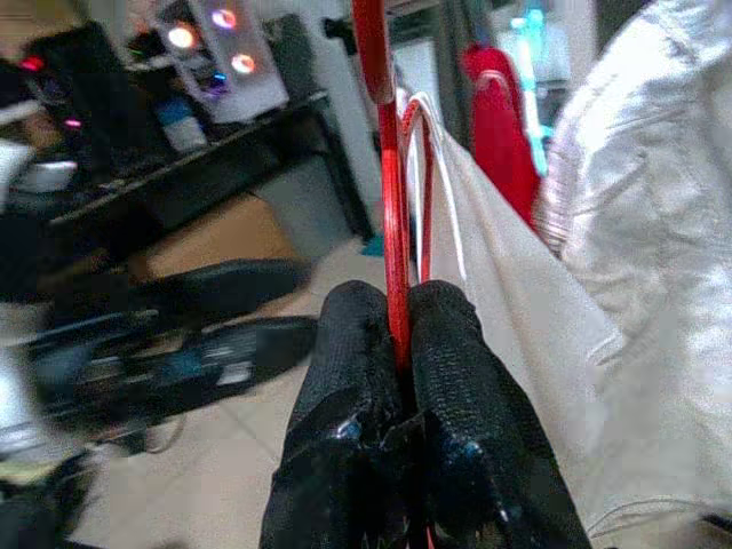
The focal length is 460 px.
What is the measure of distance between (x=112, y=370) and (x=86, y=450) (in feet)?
0.11

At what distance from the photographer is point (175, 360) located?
181 mm

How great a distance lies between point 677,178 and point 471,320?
0.35 meters

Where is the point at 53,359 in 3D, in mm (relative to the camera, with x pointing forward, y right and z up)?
(171, -119, -34)

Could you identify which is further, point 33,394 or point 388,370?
point 33,394

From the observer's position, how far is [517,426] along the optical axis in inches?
2.37

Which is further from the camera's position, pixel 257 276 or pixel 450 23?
pixel 450 23

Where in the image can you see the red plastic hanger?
(394, 217)

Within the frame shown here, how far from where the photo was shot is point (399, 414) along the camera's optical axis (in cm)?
6.3

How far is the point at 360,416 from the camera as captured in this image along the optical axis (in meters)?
0.06

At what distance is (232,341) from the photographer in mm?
169

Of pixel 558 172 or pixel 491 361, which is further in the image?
pixel 558 172

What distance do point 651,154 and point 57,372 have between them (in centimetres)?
39.0

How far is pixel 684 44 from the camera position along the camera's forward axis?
0.31 metres

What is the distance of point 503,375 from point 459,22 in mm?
1353

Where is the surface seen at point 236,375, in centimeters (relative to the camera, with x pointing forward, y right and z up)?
(17.2, -5.0, -4.0)

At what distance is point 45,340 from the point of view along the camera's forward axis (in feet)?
0.56

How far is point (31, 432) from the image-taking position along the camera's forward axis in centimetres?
16.6
